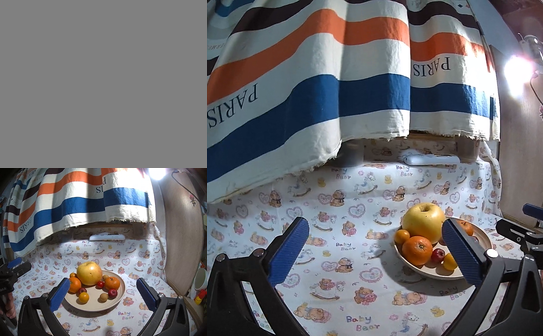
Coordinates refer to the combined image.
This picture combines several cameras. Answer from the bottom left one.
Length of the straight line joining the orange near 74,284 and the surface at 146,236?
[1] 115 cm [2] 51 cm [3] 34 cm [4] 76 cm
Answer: 3
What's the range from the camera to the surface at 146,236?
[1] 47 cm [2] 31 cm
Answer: 2
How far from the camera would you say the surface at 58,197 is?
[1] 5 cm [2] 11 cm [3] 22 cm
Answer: 3
